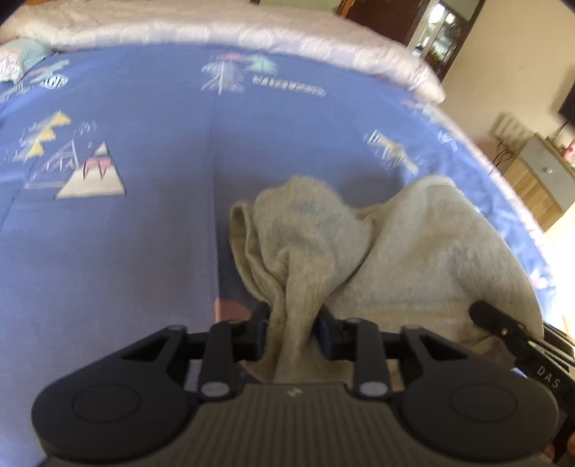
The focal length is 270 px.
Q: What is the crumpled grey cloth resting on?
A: It is resting on a blue printed sheet.
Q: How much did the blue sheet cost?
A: The photo can't show what the sheet cost, so I can't tell.
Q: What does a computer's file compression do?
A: It makes files take up less storage space by encoding their data more efficiently.
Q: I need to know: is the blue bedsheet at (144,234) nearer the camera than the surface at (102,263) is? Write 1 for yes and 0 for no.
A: 0
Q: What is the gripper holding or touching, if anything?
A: It appears to be holding a crumpled grey cloth between its black jaws.
